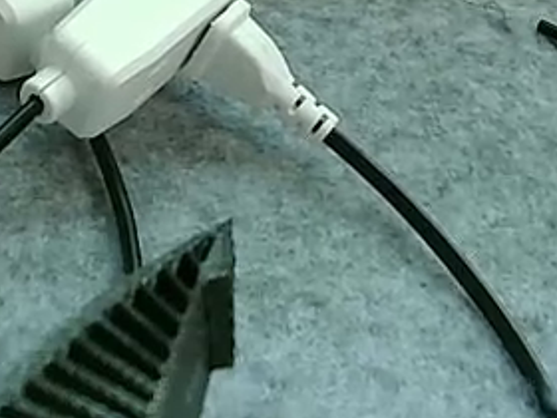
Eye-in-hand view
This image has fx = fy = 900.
Operator: From the camera, how far is the spot at pixel (257, 40)?
[A] 0.21 meters
[B] 0.06 meters
[C] 0.12 meters
[D] 0.04 meters
Robot: [A] 0.21 meters
Operator: From the camera, how far is the spot at pixel (215, 317)?
[A] 0.03 meters
[B] 0.12 meters
[C] 0.24 meters
[D] 0.06 meters
Robot: [B] 0.12 meters
Operator: From the camera, how far is the spot at pixel (102, 317)?
[A] 0.07 meters
[B] 0.11 meters
Robot: [B] 0.11 meters
Operator: From the camera, how far is the spot at pixel (490, 170)?
[A] 0.25 meters
[B] 0.40 meters
Robot: [A] 0.25 meters
Operator: From the camera, how far is the spot at pixel (374, 132)?
[A] 0.24 meters
[B] 0.50 meters
[C] 0.12 meters
Robot: [A] 0.24 meters
Operator: From the camera, how far is the spot at pixel (58, 221)?
[A] 0.11 meters
[B] 0.20 meters
[C] 0.06 meters
[D] 0.03 meters
Robot: [B] 0.20 meters
